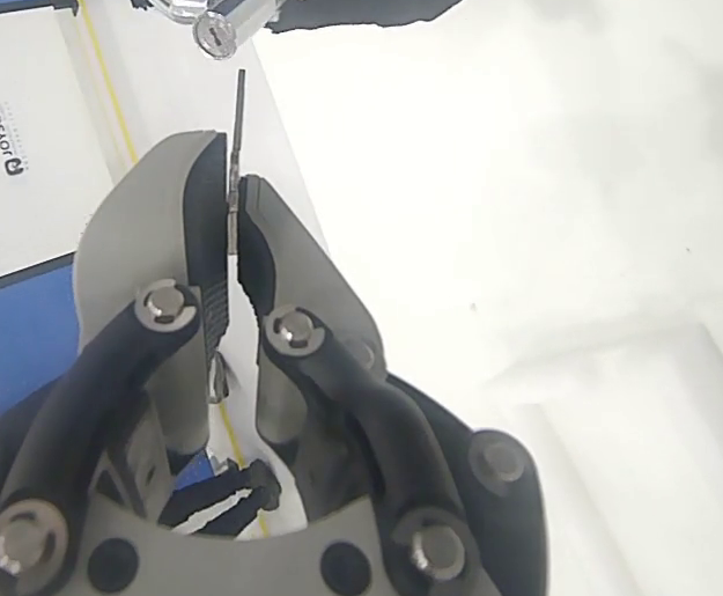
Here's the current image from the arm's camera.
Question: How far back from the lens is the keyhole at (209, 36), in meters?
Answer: 0.196 m

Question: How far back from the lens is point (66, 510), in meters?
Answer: 0.064 m

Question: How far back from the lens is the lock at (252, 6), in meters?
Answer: 0.197 m

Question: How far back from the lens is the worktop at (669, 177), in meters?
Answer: 0.377 m

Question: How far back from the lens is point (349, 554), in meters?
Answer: 0.069 m

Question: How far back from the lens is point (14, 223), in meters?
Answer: 2.652 m

